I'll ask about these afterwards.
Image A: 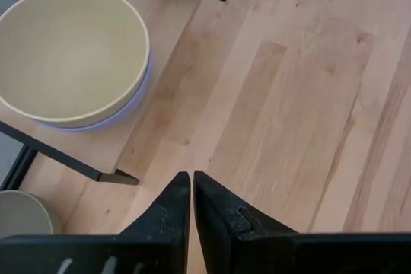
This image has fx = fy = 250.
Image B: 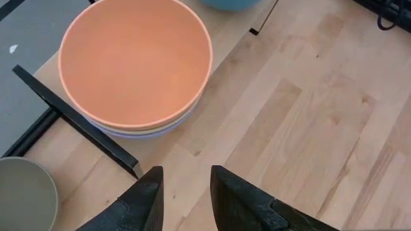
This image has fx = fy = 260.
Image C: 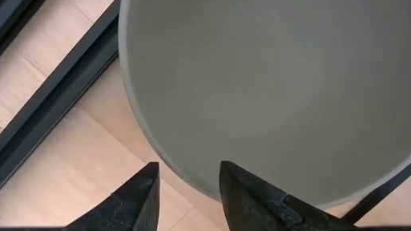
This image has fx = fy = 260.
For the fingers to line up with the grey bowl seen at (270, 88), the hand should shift 0.05 m right.
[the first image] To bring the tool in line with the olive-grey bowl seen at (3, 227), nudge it left.
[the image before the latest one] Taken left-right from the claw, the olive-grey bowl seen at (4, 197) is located 0.28 m left.
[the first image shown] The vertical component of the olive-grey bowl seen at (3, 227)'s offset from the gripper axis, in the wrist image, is 0.22 m down.
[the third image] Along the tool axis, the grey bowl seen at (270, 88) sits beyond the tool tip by 0.06 m.
